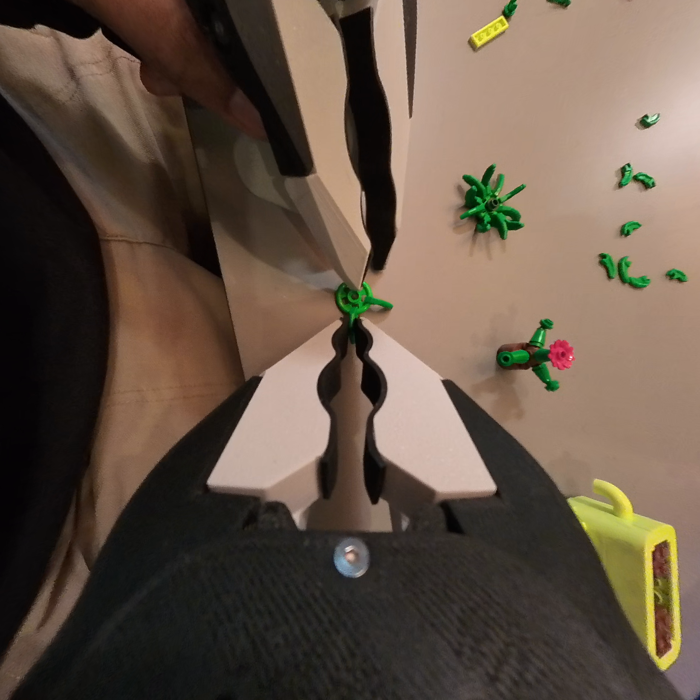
the surface at <686, 569> camera range (centimeters) ... 21.2
lens-to-surface at <206, 2> distance (centimeters) ... 6.8
the surface at <598, 176> distance to camera (centimeters) ... 21.3
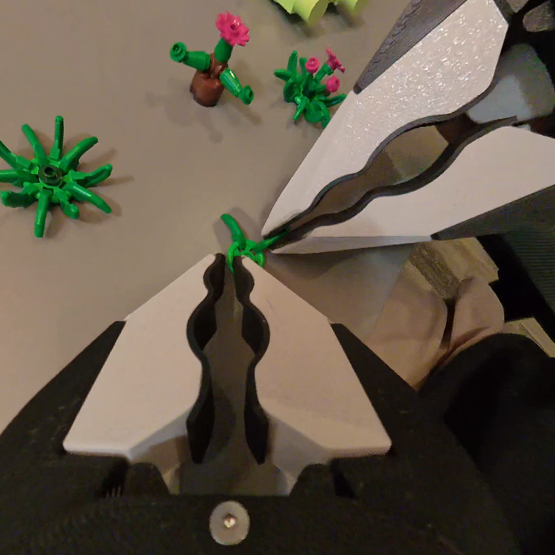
the surface at <467, 393> camera range (centimeters) ... 22.0
lens-to-surface at <552, 99> distance (centimeters) ... 13.1
the surface at <5, 94> distance to camera (centimeters) ... 12.2
